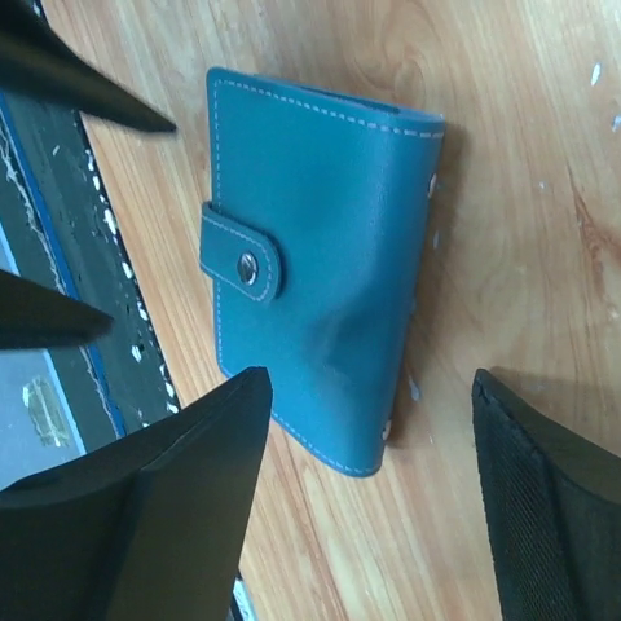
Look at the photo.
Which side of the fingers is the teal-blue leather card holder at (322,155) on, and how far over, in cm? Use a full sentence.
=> Compared with the fingertips, the teal-blue leather card holder at (322,155) sits off to the side by 1.0 cm left.
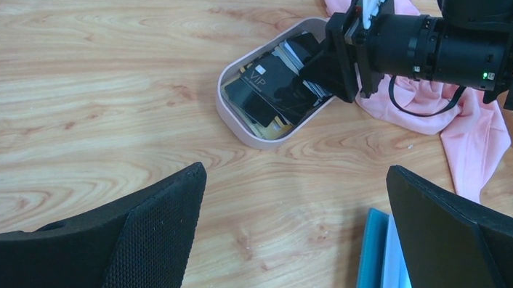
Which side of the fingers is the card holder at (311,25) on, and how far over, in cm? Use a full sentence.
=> Compared with the fingertips, the card holder at (311,25) sits off to the side by 1.4 cm right.
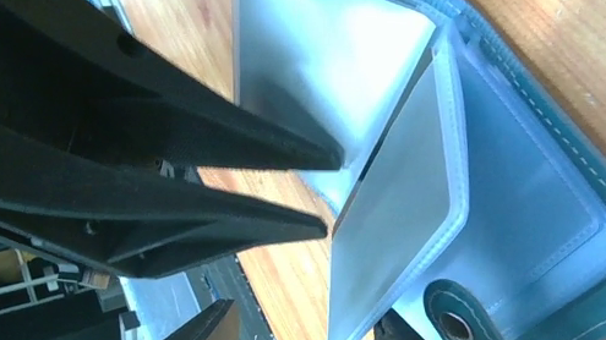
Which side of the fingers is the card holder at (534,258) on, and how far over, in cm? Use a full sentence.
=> Compared with the fingertips, the card holder at (534,258) sits off to the side by 5.7 cm right.
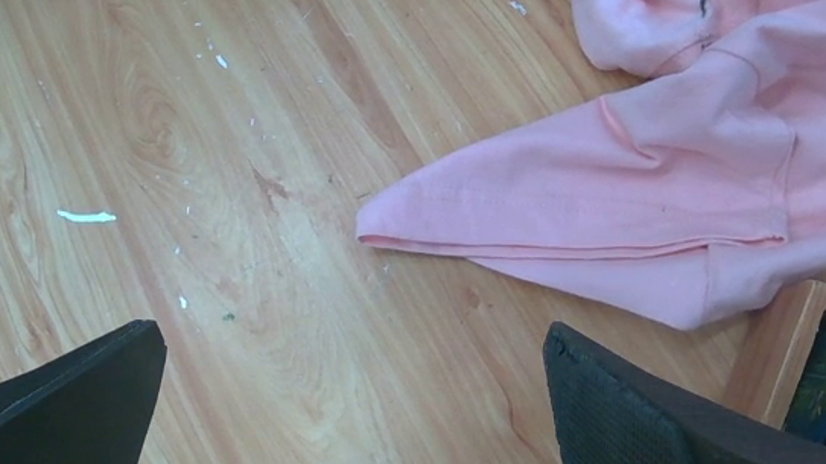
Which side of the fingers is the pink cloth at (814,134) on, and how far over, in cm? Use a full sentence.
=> Compared with the fingertips, the pink cloth at (814,134) sits off to the side by 18.4 cm right.
